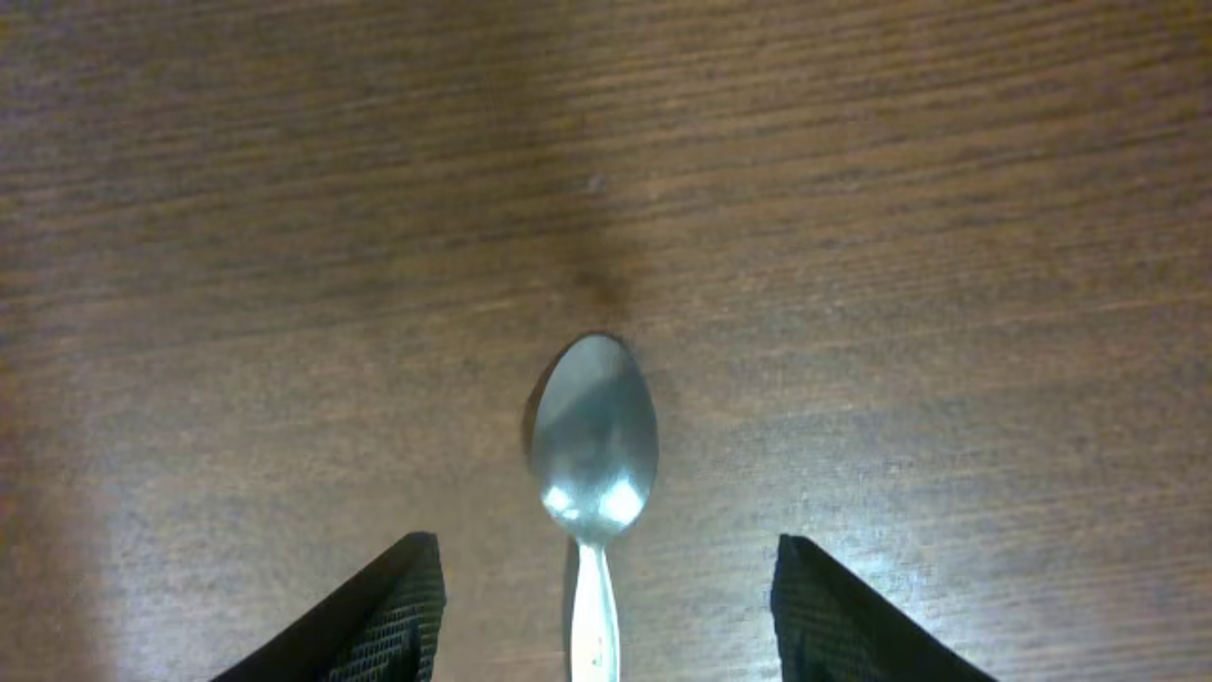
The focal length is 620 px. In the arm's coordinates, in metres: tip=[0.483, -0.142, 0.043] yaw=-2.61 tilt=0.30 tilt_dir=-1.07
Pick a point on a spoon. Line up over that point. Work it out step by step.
Spoon: at (595, 417)
Where the gripper would land: (598, 471)
Gap right in the image ≈ 0.000 m
Gap up in the image ≈ 0.012 m
Image right, in the arm's axes = (cos(yaw), sin(yaw)) = (cos(-2.61), sin(-2.61)) = (-0.862, -0.507)
Image up, in the arm's axes = (-sin(yaw), cos(yaw)) = (0.507, -0.862)
Move = gap right · image right + gap up · image up = 0.000 · (-0.862, -0.507) + 0.012 · (0.507, -0.862) = (0.006, -0.010) m
New position = tip + move = (0.483, -0.142) + (0.006, -0.010) = (0.489, -0.152) m
Distance to move = √(0.006² + (-0.010)²) = 0.012 m
Lined up before the move (within 0.02 m)? 0.012 < 0.02, so yes
